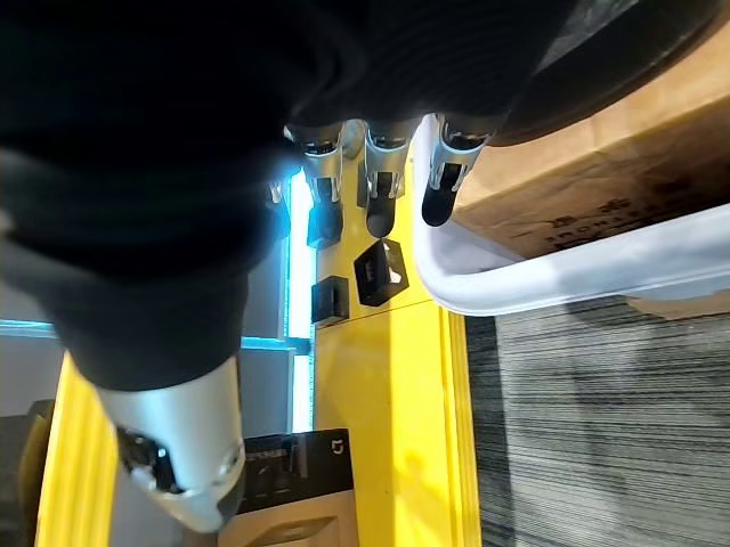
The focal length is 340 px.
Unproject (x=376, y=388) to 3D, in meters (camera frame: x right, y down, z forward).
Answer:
(0.041, 0.188, 0.632)

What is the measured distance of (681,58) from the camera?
0.439ft

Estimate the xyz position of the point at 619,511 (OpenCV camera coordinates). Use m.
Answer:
(0.370, 0.315, 0.473)

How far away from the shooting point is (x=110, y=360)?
0.203ft

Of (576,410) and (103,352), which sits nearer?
(103,352)

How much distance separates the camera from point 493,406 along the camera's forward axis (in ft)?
2.113

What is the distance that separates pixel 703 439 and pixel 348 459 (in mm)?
550

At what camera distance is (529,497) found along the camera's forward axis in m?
0.567

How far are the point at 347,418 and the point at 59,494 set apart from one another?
1.546ft

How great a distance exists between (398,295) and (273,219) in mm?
569

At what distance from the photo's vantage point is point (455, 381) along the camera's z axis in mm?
563

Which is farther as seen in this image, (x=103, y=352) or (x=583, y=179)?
(x=583, y=179)

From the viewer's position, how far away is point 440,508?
50.0 centimetres

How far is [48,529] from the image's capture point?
28.2 cm

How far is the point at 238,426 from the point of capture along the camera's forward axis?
9.1 centimetres

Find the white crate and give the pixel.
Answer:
(548, 279)

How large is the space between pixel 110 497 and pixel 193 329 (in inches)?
15.46

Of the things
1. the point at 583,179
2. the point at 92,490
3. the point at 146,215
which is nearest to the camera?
the point at 146,215
